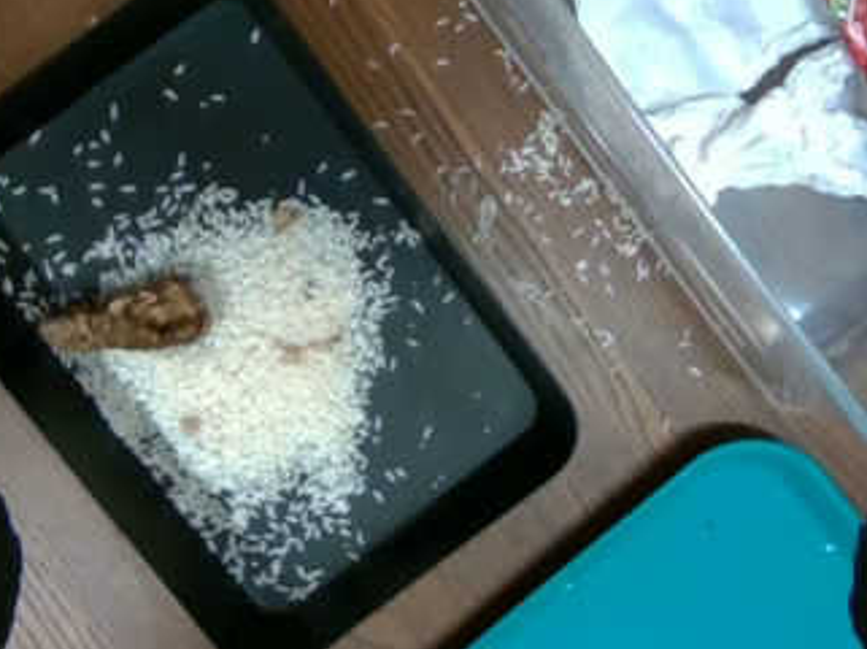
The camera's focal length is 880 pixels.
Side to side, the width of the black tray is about 0.20 m.
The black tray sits 0.40 m from the camera.
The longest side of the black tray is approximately 0.29 m.
